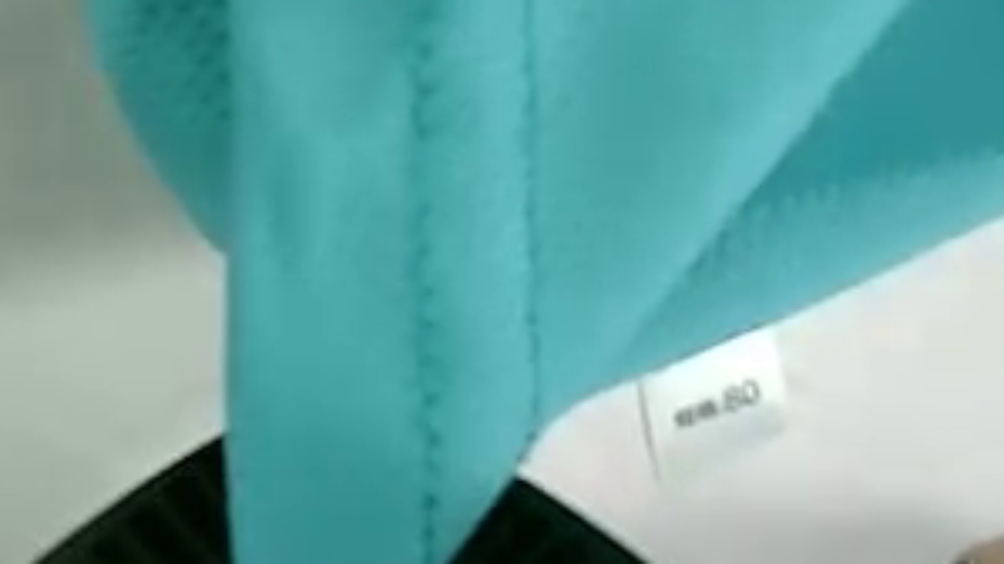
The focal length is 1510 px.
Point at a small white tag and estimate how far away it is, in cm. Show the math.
Position in the image: (716, 404)
Opposite edges: (649, 434), (784, 375)
Apparent span = √((784 − 649)² + (434 − 375)²) = 147 px
Actual span ≈ 1.8 cm
Depth = focal length × actual span ÷ apparent span = 1510 × 1.8 ÷ 147 = 18.5 cm
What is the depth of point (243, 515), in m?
0.112
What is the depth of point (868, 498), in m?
0.207
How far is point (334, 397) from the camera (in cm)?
10.9
